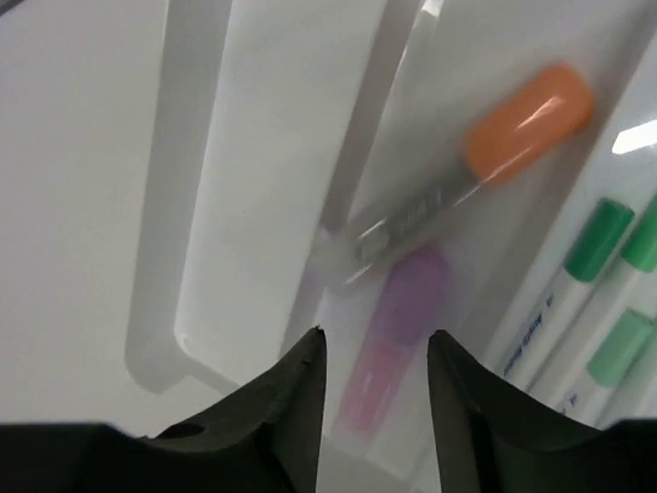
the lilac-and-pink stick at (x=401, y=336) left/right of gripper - Right
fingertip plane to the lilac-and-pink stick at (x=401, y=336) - 40 mm
